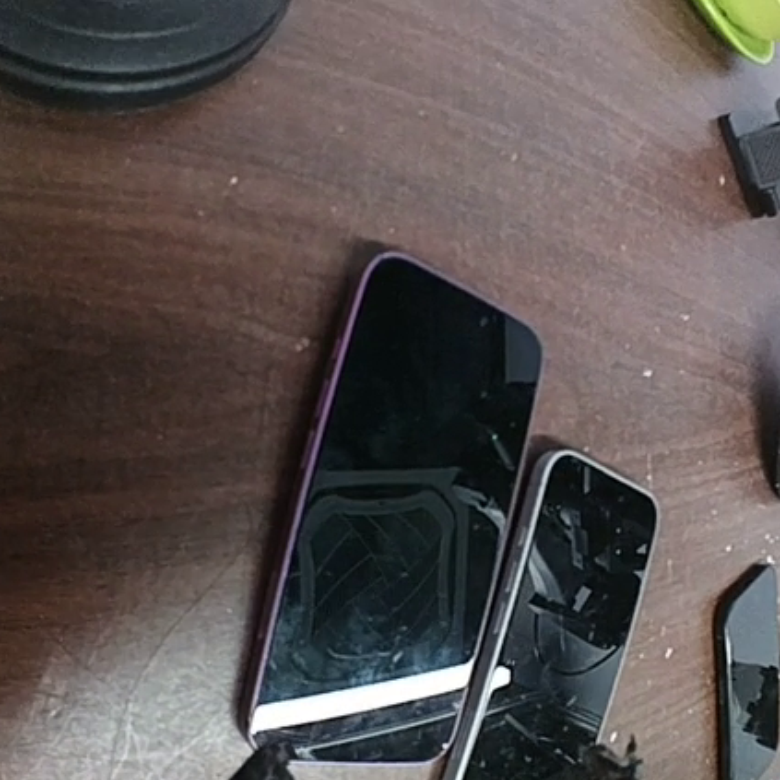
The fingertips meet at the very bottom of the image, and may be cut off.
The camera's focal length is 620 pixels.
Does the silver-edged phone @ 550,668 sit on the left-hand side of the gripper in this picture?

no

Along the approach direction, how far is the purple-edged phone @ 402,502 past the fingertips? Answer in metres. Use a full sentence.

Projected onto the approach axis, the distance from the fingertips to the purple-edged phone @ 402,502 comes to 0.089 m.

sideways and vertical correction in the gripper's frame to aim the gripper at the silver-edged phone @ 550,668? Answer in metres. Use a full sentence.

In the end effector's frame, pointing the fingers straight at the silver-edged phone @ 550,668 calls for a shift of 0.041 m to the right and 0.068 m down.

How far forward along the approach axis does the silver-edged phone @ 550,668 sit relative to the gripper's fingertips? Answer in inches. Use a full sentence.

Counting only the direction the gripper points, the silver-edged phone @ 550,668 is ahead of the jaw tips by 3.8 in.

